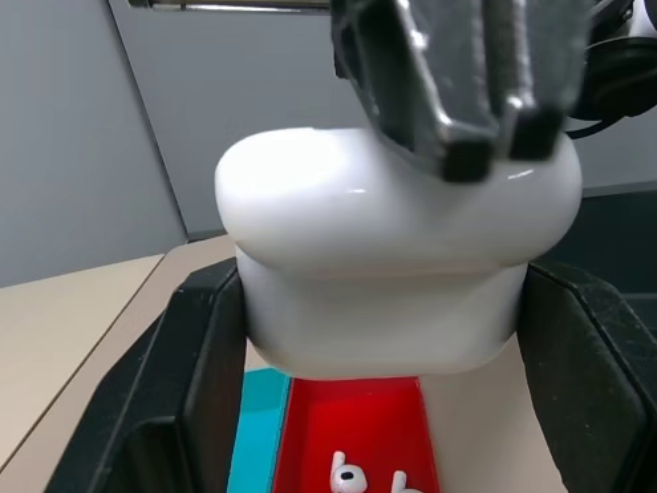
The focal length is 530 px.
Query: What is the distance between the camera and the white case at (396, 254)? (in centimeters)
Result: 7.1 cm
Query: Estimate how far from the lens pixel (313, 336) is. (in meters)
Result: 0.088 m
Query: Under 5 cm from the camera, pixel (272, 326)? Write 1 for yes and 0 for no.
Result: 0
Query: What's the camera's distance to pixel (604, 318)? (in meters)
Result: 0.070 m
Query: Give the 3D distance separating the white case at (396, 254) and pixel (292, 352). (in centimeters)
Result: 3.0 cm
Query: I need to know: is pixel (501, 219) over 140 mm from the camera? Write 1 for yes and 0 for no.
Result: 0
